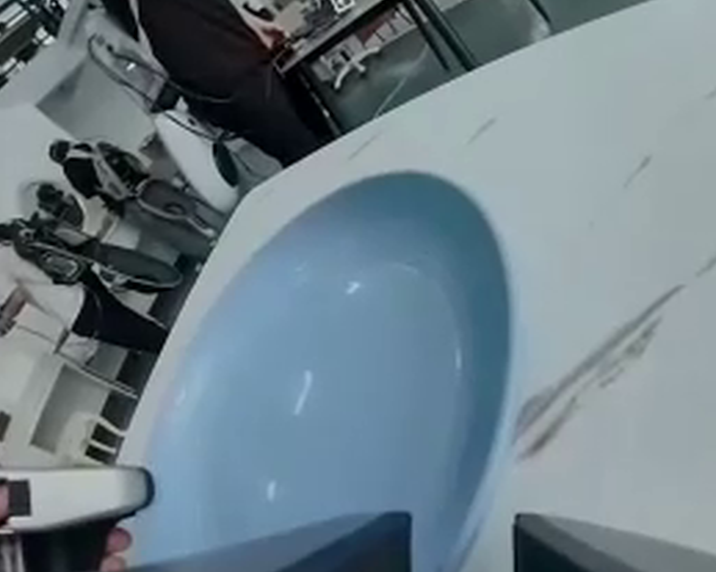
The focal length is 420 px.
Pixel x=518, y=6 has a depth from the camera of 2.42 m.
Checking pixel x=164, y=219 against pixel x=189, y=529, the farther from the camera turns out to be pixel x=164, y=219.
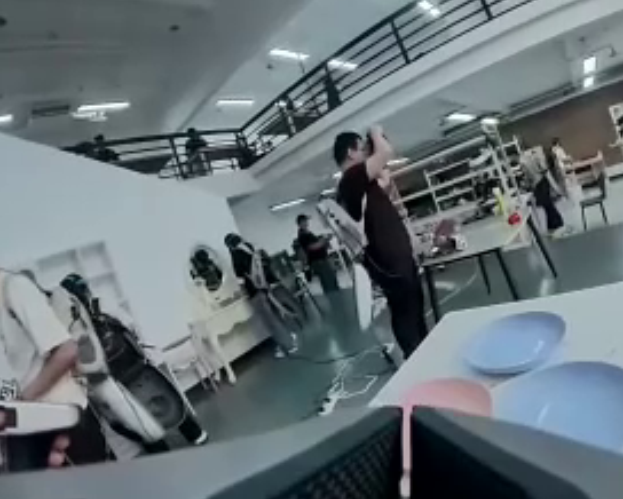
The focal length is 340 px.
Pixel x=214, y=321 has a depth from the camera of 4.03 m.
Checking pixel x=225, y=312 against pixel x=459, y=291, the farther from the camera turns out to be pixel x=225, y=312.
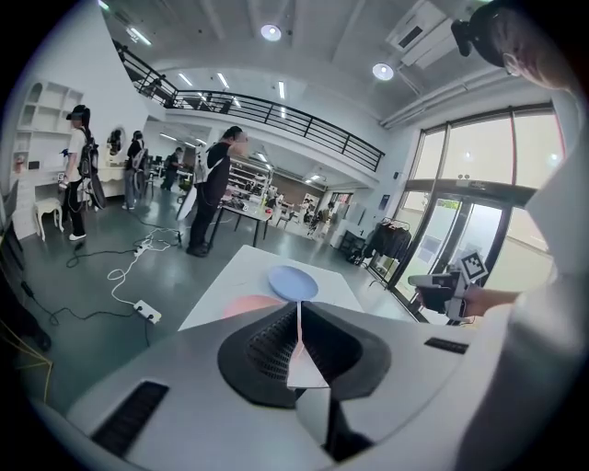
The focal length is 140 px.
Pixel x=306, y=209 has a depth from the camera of 5.64 m.
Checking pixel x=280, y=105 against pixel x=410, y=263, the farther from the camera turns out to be pixel x=280, y=105.
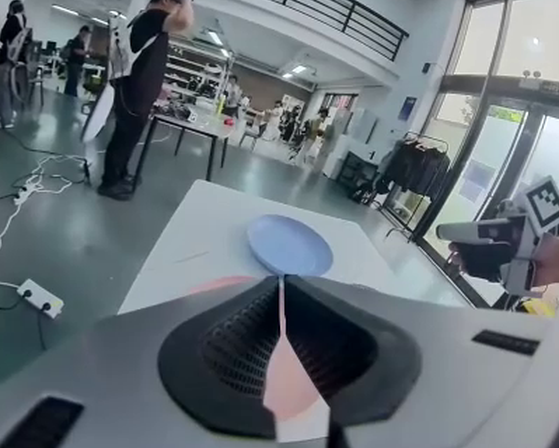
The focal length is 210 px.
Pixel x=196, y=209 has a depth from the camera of 0.60 m.
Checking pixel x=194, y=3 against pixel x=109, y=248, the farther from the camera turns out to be pixel x=194, y=3.
